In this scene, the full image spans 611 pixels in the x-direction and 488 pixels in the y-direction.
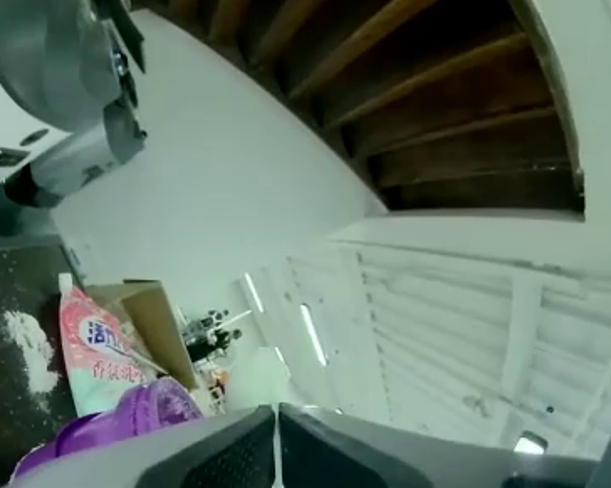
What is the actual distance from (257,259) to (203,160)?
0.66 metres

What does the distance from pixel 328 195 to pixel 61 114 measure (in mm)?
1508

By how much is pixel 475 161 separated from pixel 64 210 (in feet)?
6.58

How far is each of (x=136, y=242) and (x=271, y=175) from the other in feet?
2.79

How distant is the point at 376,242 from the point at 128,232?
162.6cm

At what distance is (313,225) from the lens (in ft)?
5.56

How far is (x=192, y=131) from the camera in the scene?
124.3 cm

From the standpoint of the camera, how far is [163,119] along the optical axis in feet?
3.81

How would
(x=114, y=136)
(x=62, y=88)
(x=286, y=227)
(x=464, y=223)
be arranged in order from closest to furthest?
(x=62, y=88)
(x=114, y=136)
(x=464, y=223)
(x=286, y=227)

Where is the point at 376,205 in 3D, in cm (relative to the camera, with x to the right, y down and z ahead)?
(51.7, -28.3, 185.6)

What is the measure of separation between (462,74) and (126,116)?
128.3 cm

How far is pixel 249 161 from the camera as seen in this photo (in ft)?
4.65

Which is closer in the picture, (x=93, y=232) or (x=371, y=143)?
(x=93, y=232)

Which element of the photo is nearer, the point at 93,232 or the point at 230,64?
the point at 93,232

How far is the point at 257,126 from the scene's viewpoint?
1415mm

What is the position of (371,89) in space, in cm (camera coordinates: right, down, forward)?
(31.3, -70.6, 109.8)

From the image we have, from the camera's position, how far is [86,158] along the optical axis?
2.348 ft

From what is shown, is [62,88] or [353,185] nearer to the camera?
[62,88]

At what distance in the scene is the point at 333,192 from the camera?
172.6 cm

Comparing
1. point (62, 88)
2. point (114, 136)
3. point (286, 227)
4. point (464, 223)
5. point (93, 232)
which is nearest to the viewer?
point (62, 88)

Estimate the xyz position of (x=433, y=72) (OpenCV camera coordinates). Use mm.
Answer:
(490, -645, 849)

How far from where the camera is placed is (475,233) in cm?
122.5

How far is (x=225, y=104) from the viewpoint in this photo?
4.306 feet
